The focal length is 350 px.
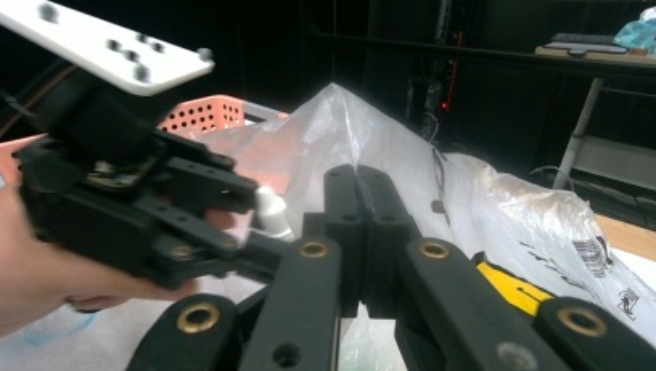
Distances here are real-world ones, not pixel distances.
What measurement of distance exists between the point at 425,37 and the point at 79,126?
1986mm

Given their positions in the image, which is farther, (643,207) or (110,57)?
(643,207)

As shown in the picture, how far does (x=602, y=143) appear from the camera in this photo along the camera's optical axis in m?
1.363

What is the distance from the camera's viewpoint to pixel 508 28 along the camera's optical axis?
169.0 centimetres

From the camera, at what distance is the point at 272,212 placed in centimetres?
18.9

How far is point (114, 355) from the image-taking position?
245 mm

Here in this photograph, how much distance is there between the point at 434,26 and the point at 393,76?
512 mm

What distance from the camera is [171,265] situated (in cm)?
14.1

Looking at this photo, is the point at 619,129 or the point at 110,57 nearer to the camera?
the point at 110,57

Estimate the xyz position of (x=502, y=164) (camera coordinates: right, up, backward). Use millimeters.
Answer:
(879, 105, -1761)

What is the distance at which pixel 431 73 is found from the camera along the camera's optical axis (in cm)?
190.6

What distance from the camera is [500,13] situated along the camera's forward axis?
66.61 inches

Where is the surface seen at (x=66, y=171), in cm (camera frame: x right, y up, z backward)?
(-10.8, 0.6, -14.2)

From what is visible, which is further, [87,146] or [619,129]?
[619,129]

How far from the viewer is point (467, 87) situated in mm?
1843

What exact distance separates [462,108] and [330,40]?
0.906 meters

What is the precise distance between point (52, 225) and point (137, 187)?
0.035 m

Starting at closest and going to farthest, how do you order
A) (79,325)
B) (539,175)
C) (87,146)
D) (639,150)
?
(87,146) < (79,325) < (639,150) < (539,175)

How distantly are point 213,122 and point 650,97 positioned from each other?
1503 mm

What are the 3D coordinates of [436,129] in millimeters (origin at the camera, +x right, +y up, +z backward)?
(608, 316, -1962)

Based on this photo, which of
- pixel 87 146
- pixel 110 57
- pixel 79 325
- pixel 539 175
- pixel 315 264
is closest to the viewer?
pixel 315 264

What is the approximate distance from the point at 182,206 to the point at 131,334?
13.7 cm

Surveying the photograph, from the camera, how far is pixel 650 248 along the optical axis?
36.6 cm
